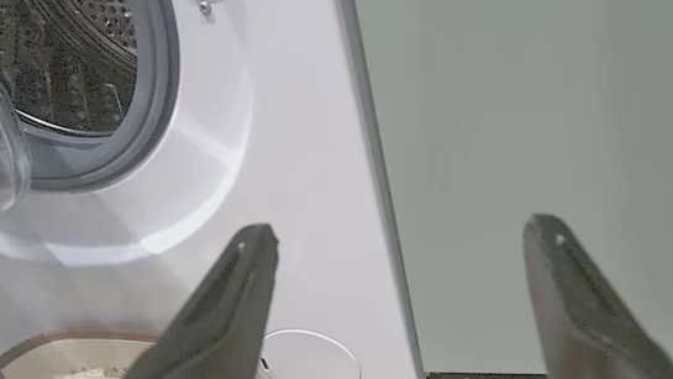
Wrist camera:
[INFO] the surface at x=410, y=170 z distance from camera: 0.45 meters
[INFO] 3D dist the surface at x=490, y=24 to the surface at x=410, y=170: 0.13 meters
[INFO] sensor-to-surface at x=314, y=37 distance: 0.41 meters
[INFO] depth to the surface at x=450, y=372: 0.59 meters
